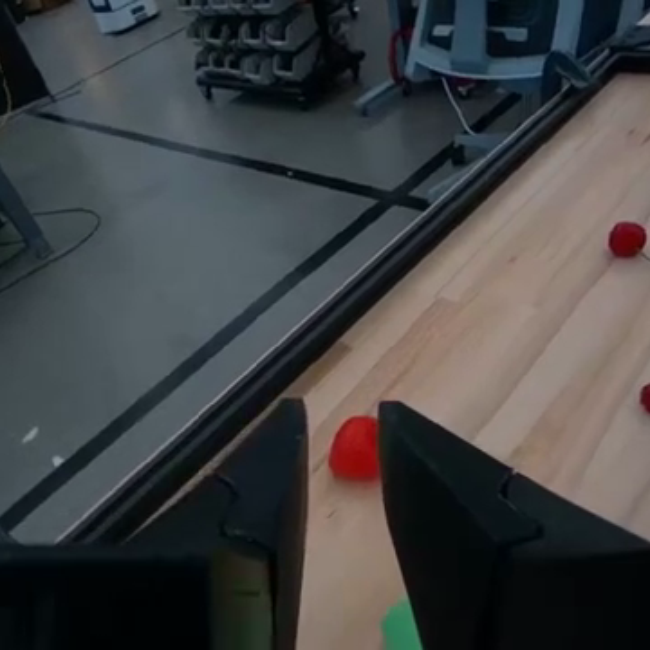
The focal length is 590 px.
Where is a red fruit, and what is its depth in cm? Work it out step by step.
Position in the image: (354, 463)
Edges: (354, 417), (354, 479)
Size in the image = 479 - 417 = 62 px
Physical size ≈ 3.6 cm
Distance = focal length · physical size / size in the image = 590 · 3.6 / 62 = 34.3 cm
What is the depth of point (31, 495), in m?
1.57
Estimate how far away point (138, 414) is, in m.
1.71
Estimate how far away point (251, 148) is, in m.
2.96
